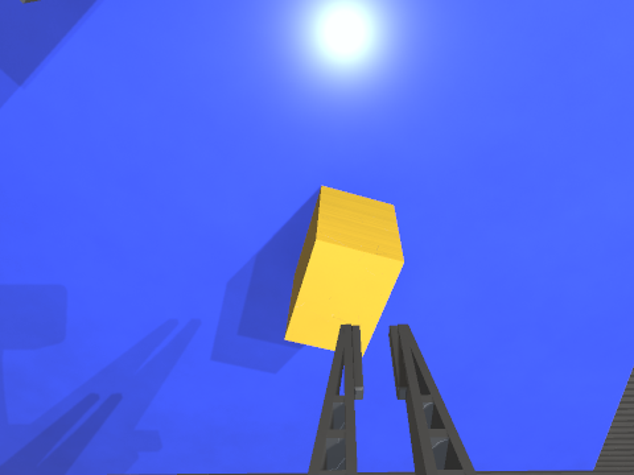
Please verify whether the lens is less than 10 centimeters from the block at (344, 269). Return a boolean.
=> False
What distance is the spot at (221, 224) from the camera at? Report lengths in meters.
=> Its depth is about 0.323 meters.
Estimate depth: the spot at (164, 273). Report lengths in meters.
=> 0.346 meters.
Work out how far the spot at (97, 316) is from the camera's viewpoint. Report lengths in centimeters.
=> About 36.9 centimeters from the camera.
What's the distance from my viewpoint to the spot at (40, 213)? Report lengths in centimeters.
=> Roughly 32.5 centimeters from the viewpoint.
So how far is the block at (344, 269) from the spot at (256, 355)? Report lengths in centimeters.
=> Looks like 15.8 centimeters.
